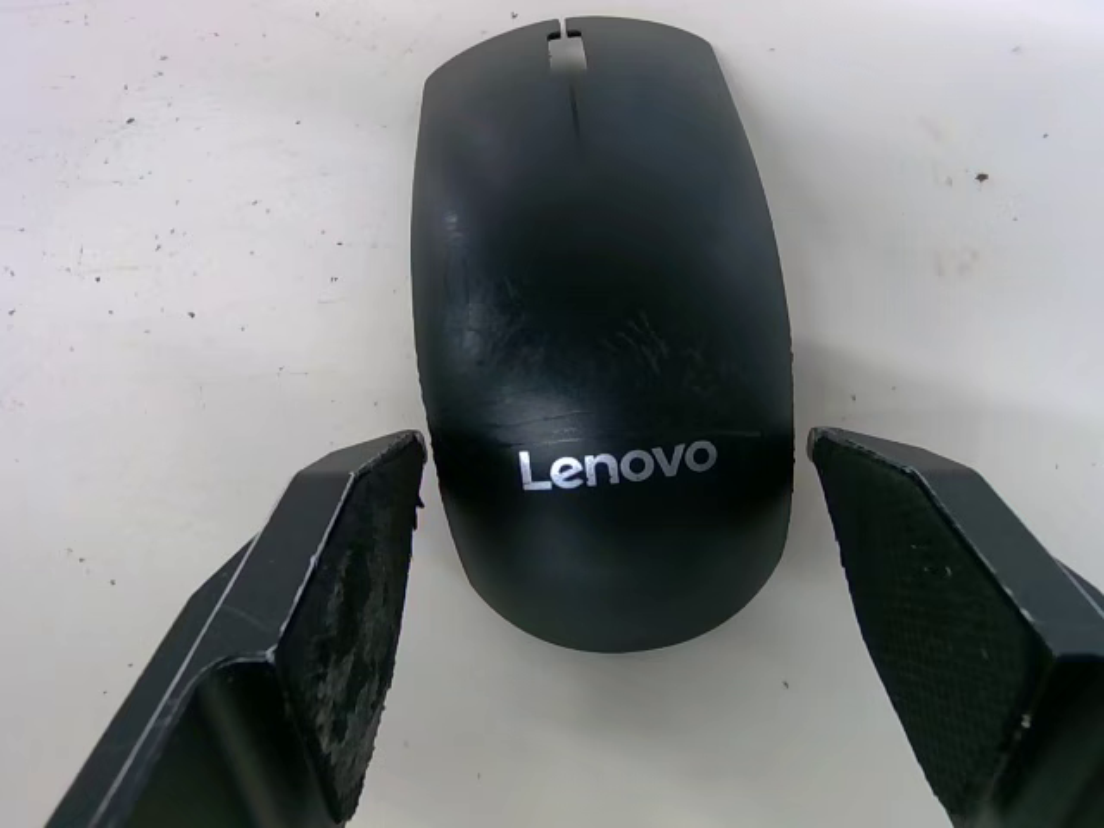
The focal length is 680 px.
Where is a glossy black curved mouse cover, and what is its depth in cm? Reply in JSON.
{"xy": [604, 326], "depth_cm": 9.4}
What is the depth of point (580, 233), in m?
0.098
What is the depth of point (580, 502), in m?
0.090
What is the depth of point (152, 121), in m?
0.135
